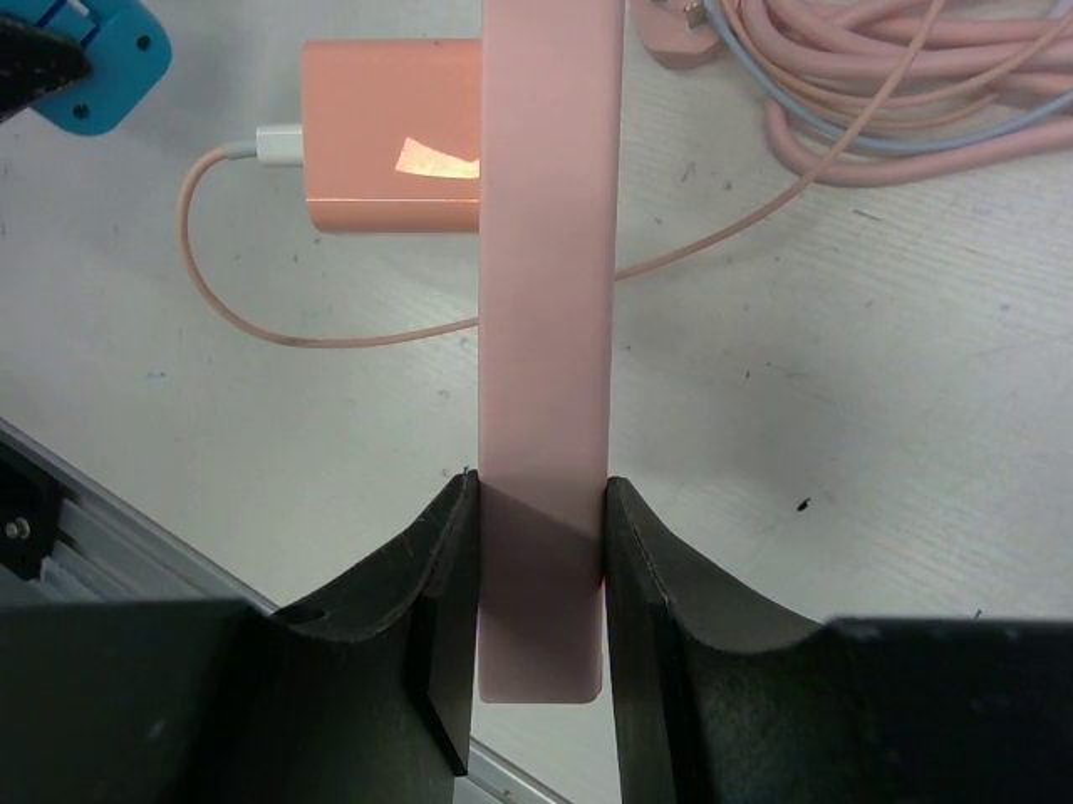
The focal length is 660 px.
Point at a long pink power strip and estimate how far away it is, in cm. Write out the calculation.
Location: (545, 253)
Endpoints: (478, 350), (611, 352)
Apparent size = √((611 - 478)² + (352 - 350)²) = 133 px
Actual size ≈ 2.5 cm
Distance from the camera = focal length × actual size / apparent size = 660 × 2.5 / 133 = 12.4 cm
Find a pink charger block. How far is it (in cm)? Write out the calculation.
Location: (386, 136)
Endpoints: (391, 41), (391, 230)
Apparent size = 230 - 41 = 189 px
Actual size ≈ 3.6 cm
Distance from the camera = focal length × actual size / apparent size = 660 × 3.6 / 189 = 12.6 cm
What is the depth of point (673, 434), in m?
0.256
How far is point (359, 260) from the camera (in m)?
0.297
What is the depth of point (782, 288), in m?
0.234
